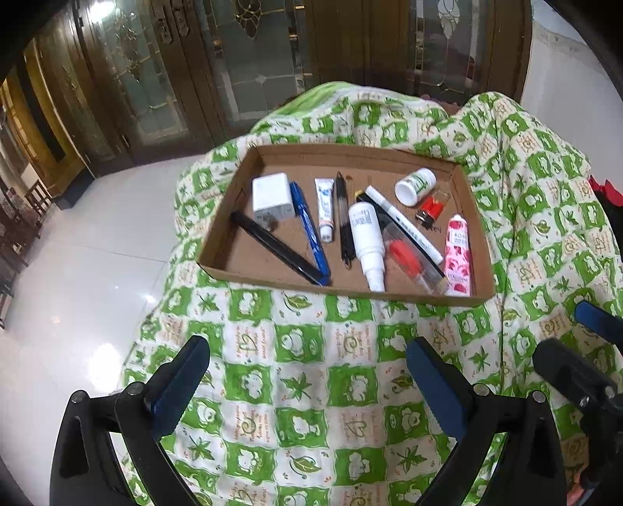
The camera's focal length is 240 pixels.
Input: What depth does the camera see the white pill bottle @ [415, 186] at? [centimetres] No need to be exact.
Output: 25 centimetres
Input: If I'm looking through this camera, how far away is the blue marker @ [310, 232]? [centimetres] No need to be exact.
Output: 26 centimetres
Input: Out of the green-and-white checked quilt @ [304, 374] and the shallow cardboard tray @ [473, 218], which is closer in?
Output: the green-and-white checked quilt
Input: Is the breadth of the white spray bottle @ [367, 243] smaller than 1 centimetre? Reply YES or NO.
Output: NO
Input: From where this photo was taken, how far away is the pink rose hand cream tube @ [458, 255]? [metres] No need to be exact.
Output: 0.23 metres
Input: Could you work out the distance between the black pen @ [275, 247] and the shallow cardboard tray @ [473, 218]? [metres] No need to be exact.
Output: 0.24 metres
